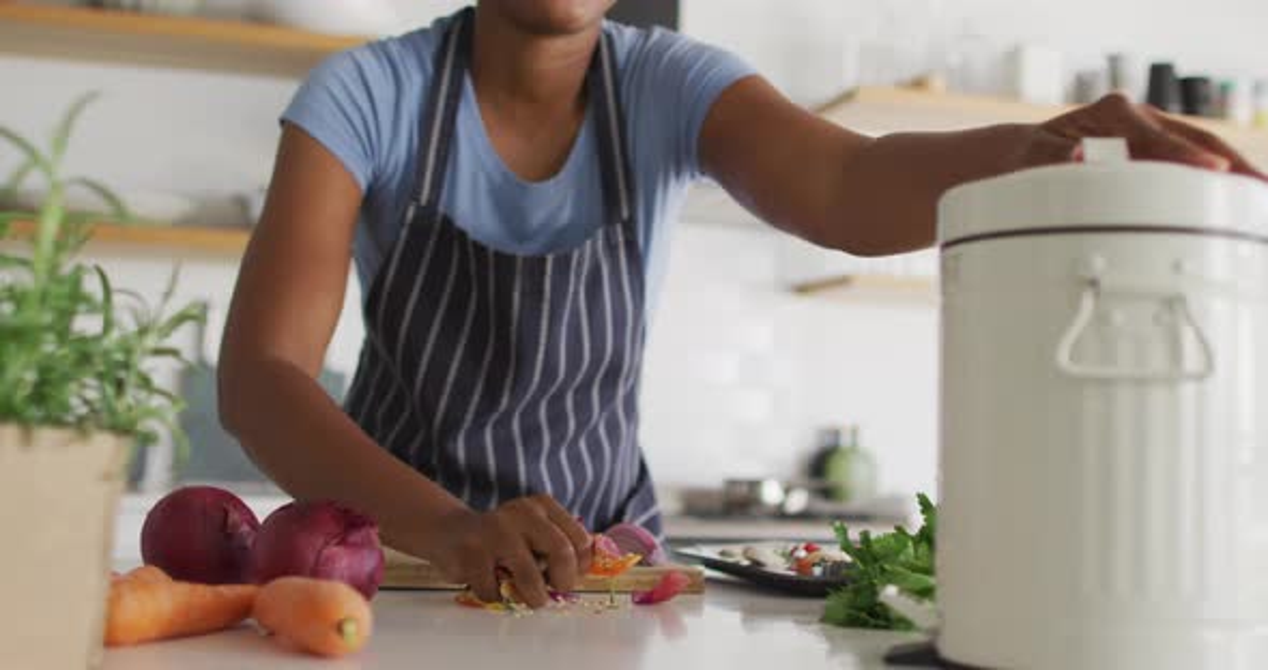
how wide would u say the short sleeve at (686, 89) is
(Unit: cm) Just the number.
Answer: 15.0
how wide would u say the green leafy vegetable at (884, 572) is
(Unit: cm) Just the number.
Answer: 11.3
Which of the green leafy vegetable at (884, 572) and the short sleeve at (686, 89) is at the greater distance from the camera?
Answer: short sleeve
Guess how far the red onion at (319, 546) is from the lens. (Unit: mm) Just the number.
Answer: 1646
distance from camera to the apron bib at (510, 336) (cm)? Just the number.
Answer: 250.1
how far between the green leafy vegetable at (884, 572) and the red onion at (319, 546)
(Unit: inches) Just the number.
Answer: 16.6
